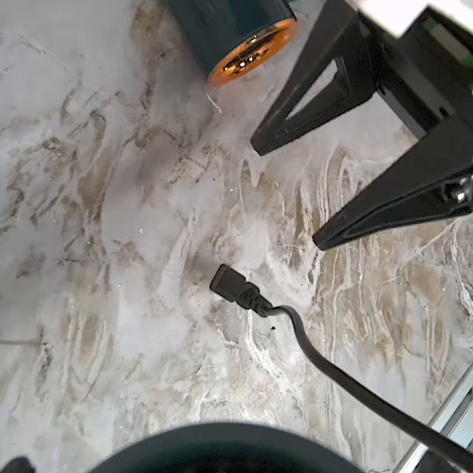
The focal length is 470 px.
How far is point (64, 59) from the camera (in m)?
0.326
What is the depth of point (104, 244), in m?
0.318
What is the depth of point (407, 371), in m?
0.403
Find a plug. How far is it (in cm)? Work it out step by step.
Pixel: (228, 285)
Opposite edges: (215, 274), (269, 310)
Size in pixels = sqrt((269 - 215)^2 + (310 - 274)^2) = 65 px
Physical size ≈ 4.9 cm
Distance from the camera = focal length * physical size / size in pixels = 470 * 4.9 / 65 = 35.4 cm
